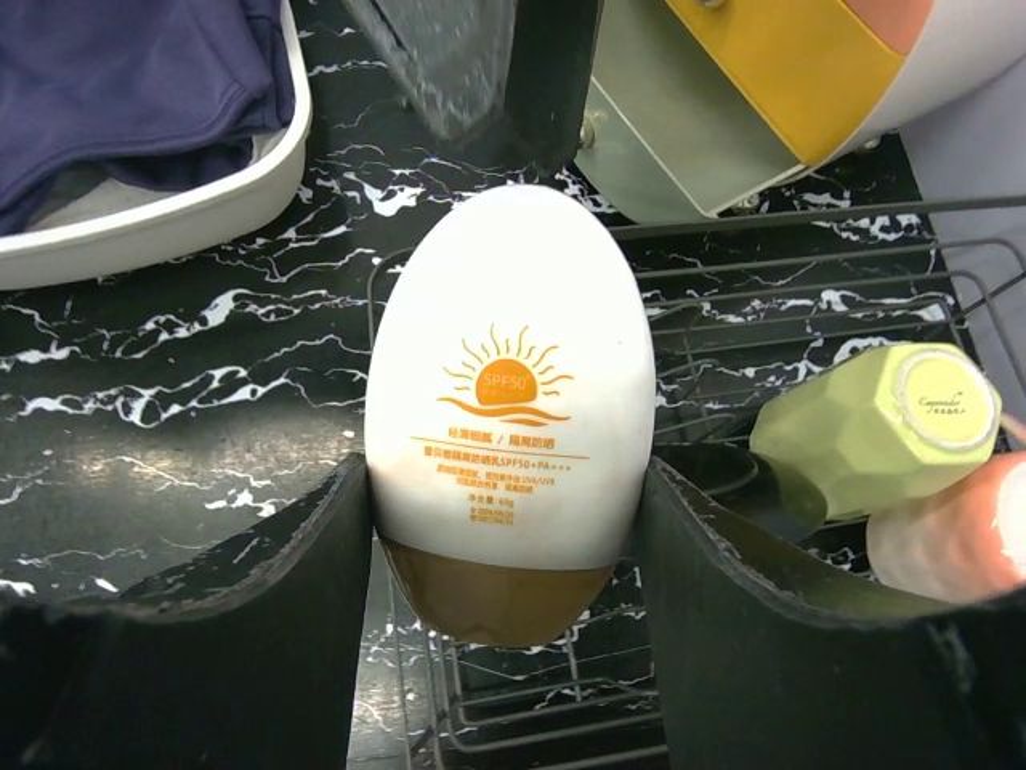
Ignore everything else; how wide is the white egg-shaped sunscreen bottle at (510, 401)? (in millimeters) 59
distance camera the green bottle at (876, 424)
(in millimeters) 284
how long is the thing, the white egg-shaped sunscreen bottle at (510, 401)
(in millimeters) 98
